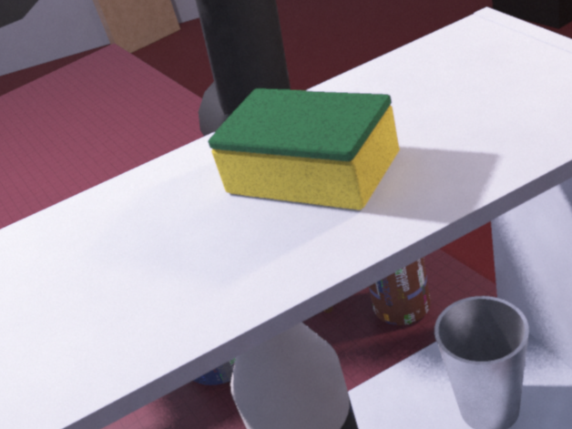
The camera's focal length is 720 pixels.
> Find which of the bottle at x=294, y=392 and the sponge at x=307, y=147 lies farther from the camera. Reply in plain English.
Of the bottle at x=294, y=392 and the sponge at x=307, y=147, the one sitting further away is the bottle.
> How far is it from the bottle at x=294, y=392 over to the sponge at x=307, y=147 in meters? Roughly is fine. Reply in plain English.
The 3D distance between the bottle at x=294, y=392 and the sponge at x=307, y=147 comes to 0.17 m.
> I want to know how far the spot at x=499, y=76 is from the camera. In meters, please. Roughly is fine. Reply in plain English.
The depth of the spot at x=499, y=76 is 0.47 m.
